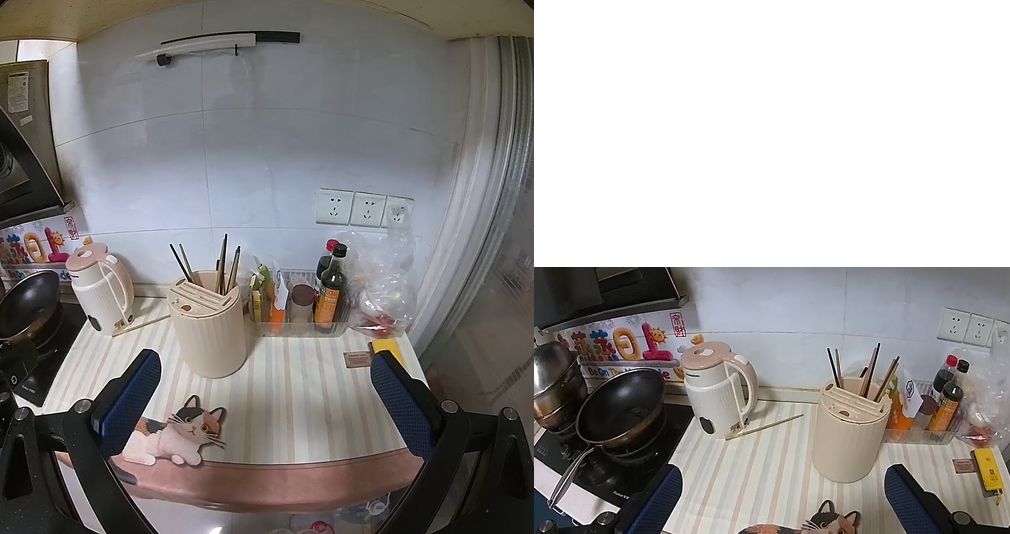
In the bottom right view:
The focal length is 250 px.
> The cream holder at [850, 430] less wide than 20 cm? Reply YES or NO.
YES.
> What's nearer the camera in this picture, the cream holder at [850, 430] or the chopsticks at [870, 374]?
The cream holder.
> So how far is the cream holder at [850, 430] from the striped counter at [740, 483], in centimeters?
Around 29.7 cm.
